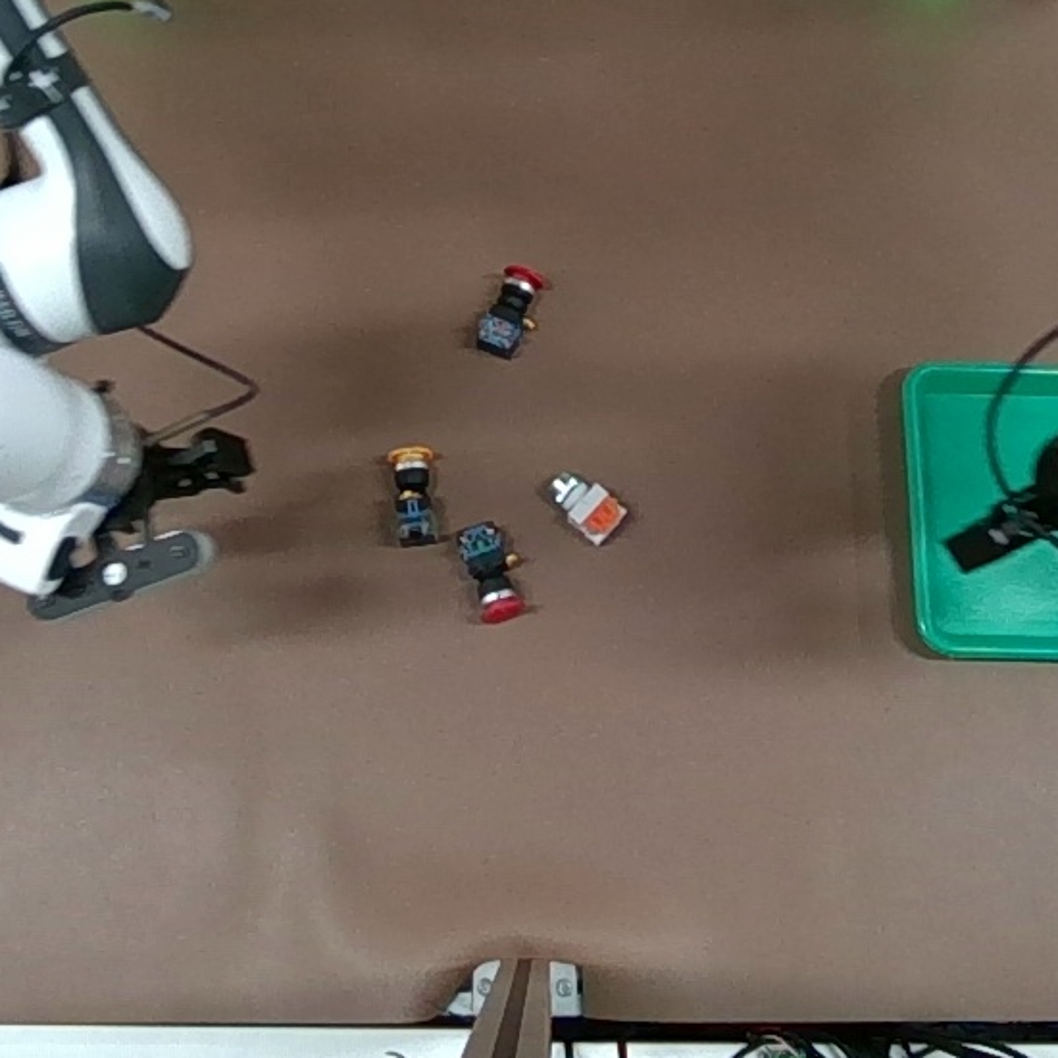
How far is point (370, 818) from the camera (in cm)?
100.1
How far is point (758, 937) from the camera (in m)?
0.965
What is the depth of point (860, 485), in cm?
108.4
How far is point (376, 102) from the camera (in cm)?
122.9
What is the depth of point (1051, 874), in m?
0.977
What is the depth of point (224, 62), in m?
1.249
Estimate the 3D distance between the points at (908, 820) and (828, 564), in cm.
20.9
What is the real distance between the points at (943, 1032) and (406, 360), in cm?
68.0
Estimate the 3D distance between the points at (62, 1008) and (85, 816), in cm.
13.8
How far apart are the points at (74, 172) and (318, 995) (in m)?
0.642
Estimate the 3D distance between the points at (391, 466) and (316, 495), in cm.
7.1
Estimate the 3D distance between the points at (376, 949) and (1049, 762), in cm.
55.1
